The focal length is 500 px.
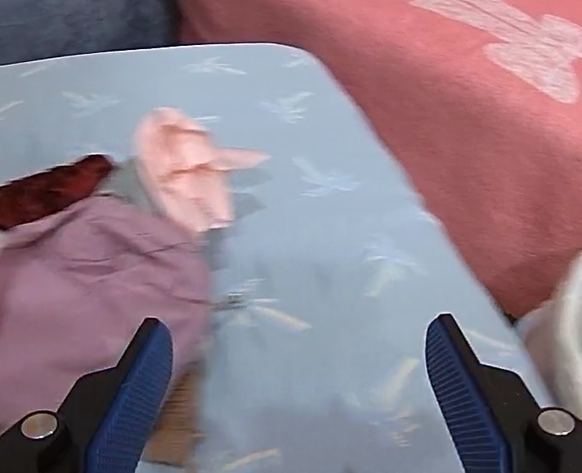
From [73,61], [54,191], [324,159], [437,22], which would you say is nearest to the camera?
[54,191]

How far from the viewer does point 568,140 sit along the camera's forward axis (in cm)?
39.0

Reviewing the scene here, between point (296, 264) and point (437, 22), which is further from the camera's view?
point (437, 22)

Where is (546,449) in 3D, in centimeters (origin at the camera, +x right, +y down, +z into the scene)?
(4.2, 3.6, 7.1)

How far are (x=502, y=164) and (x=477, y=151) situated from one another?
0.027 meters

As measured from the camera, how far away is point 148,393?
10.3cm

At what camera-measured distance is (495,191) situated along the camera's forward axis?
452 mm

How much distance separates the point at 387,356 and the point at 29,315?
18.1 cm

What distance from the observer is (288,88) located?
1.435 feet

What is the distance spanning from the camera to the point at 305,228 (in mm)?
324

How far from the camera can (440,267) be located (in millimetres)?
315

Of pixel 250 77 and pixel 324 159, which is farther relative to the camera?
pixel 250 77

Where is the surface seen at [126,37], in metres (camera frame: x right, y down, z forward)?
(-0.254, -0.300, 0.695)

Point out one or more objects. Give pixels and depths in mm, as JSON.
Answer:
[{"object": "light blue cushion", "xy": [306, 184], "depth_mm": 352}]

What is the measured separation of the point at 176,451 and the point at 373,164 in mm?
255

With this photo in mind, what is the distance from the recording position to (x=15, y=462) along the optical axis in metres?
0.066

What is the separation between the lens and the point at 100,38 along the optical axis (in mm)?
661

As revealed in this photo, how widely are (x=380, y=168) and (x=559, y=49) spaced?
1.054 ft
